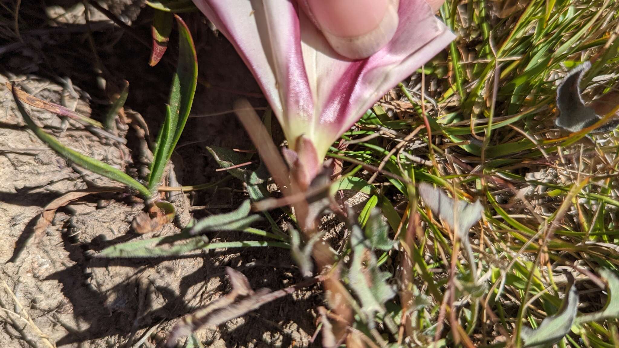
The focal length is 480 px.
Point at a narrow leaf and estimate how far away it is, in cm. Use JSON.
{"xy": [176, 104], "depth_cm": 12.4}
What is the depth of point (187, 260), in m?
0.135
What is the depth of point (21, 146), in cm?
13.4
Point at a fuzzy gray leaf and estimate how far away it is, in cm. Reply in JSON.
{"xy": [367, 275], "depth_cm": 11.5}
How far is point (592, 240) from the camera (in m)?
0.147
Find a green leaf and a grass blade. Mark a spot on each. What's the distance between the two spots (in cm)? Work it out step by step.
Green leaf: at (177, 248), depth ≈ 11.8 cm
Grass blade: at (80, 156), depth ≈ 10.8 cm
Difference in the image plane ≈ 3.0 cm
Depth difference = 11.8 − 10.8 = 1.0 cm
Total distance = √(difference in the image plane² + depth difference²) = √(3.0² + 1.0²) = 3.2 cm
